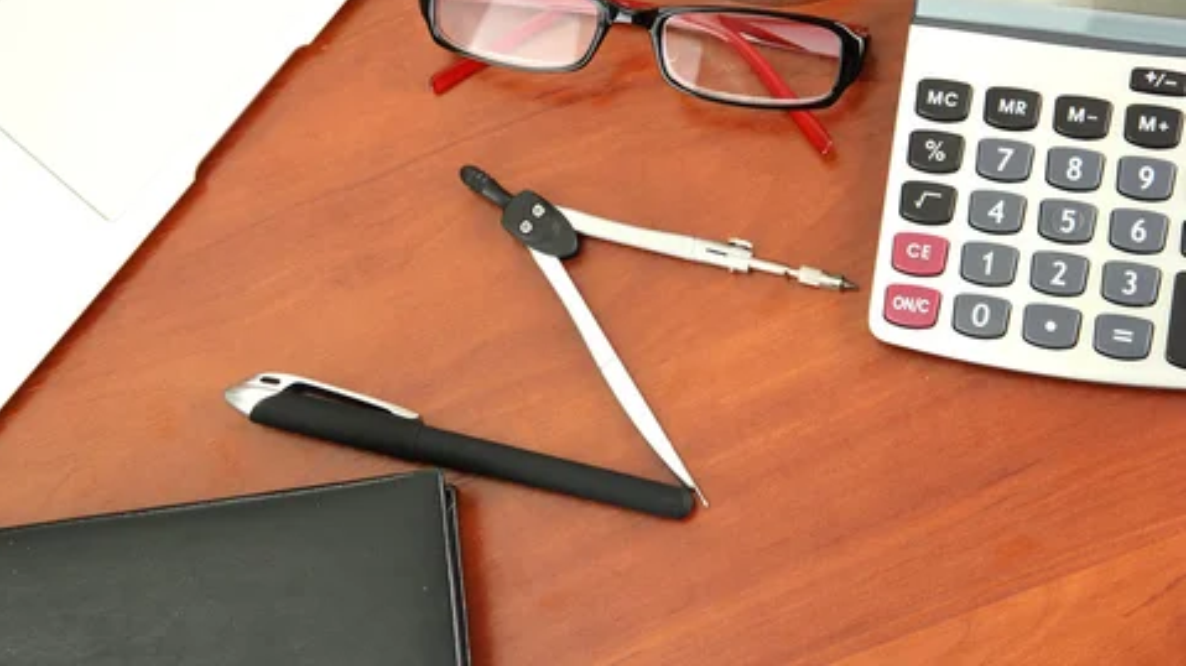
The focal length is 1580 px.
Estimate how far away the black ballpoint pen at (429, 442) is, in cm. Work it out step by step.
Opposite edges: (230, 388), (695, 504)
Actual size parallel to the image plane ≈ 18.7 cm
Size in the image = √((695 - 230)² + (504 - 388)²) = 479 px
Distance = focal length · actual size / size in the image = 1580 · 18.7 / 479 = 61.7 cm
